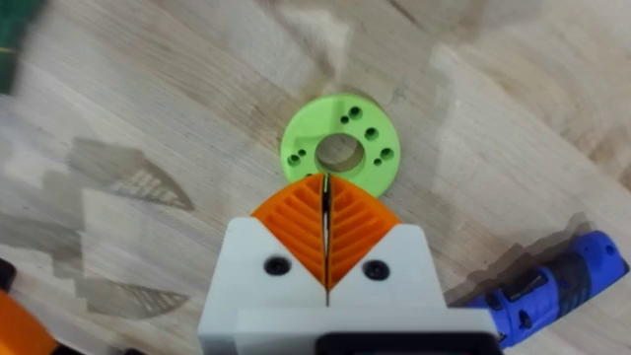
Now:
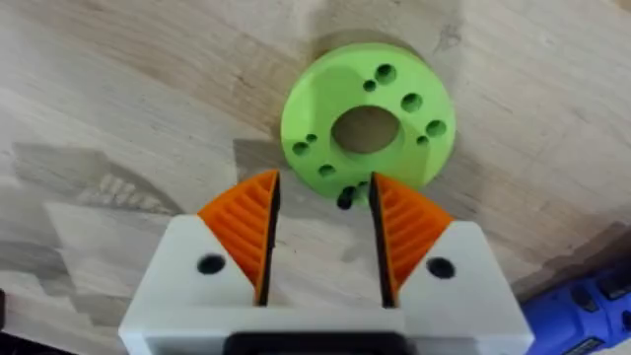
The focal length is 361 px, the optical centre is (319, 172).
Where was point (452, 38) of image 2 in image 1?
[400, 97]
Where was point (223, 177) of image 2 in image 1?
[230, 180]
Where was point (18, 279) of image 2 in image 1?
[33, 258]
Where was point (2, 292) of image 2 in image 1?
[14, 270]
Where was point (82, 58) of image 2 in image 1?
[147, 81]
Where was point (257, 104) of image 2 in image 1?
[265, 127]
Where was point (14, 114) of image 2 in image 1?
[83, 116]
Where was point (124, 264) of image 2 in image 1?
[132, 250]
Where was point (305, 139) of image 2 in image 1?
[297, 153]
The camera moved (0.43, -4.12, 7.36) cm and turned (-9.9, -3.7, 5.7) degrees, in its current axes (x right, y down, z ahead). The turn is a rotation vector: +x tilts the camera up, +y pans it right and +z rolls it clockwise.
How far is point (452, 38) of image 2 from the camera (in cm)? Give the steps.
In image 1: (400, 97)
Lens distortion: small
Corrected for the turn = (400, 97) rotated by (9.9, 3.7, -5.7) degrees = (418, 17)
Disparity in x = 418 - 452 = -34 px
Pixels from centre = 418 - 319 = 99 px
Depth = (focal length · move right - pixels from centre · move ahead) / disparity = (361 · 0.43 - 99 · 7.36) / (-34) = (155.23 - 728.64) / (-34) = -573.41 / (-34) = 16.9 cm
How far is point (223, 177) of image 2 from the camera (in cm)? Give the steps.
In image 1: (230, 180)
Lens distortion: small
Corrected for the turn = (230, 180) rotated by (9.9, 3.7, -5.7) degrees = (252, 125)
Disparity in y = 125 - 177 = -52 px
Pixels from centre = 125 - 172 = -47 px
Depth = (focal length · move down - pixels from centre · move ahead) / disparity = (361 · (-4.12) - (-47) · 7.36) / (-52) = (-1487.32 - (-345.92)) / (-52) = -1141.4 / (-52) = 22.0 cm
